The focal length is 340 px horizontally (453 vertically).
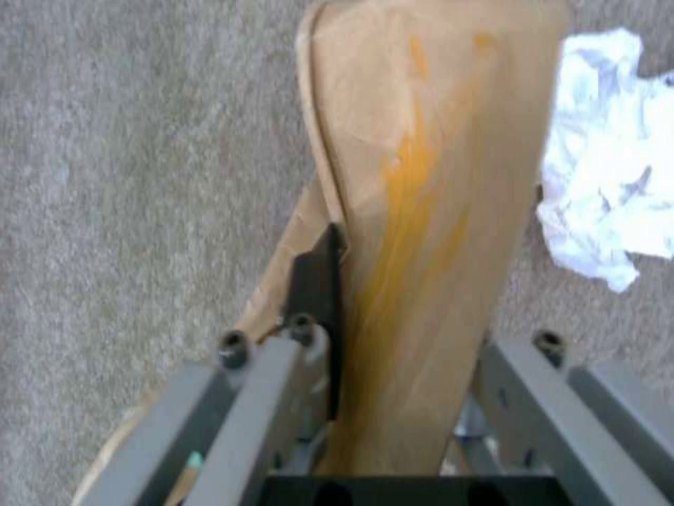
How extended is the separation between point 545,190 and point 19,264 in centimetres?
38.2

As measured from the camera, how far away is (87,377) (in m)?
0.269

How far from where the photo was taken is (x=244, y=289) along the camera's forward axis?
0.724ft

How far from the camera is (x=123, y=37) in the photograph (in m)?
0.236

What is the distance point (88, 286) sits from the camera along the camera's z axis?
0.862ft

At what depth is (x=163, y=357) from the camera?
0.244 m

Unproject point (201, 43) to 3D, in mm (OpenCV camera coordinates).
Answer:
(-86, -99, 217)

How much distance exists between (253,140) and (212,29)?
0.196ft

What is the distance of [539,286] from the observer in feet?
0.554

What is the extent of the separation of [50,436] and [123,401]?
0.286 feet

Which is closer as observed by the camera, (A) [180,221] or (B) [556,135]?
(B) [556,135]

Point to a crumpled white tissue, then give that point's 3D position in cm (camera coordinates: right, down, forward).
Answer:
(610, 168), at (11.5, -2.6, 14.3)

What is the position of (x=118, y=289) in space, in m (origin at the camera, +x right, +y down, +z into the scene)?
(-0.163, 0.021, 0.254)

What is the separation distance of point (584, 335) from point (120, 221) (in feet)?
0.963

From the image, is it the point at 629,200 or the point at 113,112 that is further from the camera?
the point at 113,112

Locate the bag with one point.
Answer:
[420, 211]

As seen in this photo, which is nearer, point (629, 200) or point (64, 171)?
point (629, 200)

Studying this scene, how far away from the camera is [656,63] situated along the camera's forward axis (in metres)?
0.147

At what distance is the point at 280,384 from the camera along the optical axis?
0.232 feet
